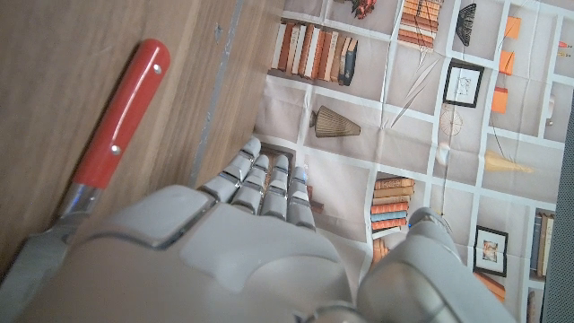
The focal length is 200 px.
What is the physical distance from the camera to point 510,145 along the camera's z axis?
1.788 feet

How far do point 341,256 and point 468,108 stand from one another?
0.506 metres

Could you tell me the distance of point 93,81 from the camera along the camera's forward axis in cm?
9.7

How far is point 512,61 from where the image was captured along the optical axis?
550 millimetres

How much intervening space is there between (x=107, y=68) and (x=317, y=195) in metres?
0.430

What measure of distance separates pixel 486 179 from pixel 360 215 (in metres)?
0.364

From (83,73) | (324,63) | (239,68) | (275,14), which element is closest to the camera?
(83,73)

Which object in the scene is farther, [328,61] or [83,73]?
[328,61]

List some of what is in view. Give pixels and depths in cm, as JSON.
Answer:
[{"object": "red-handled knife", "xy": [120, 113], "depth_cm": 11.1}]

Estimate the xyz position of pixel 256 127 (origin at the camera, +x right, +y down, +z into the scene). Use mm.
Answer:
(-86, -94, 501)

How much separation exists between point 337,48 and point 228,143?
393mm

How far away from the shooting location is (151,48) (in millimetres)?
119

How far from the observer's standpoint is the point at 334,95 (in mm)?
520

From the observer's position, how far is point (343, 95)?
1.711 ft

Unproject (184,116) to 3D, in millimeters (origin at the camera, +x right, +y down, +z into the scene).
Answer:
(-97, -44, 183)

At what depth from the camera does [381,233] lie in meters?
0.510

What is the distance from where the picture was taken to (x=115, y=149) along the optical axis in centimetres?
11.2

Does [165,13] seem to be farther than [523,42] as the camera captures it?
No
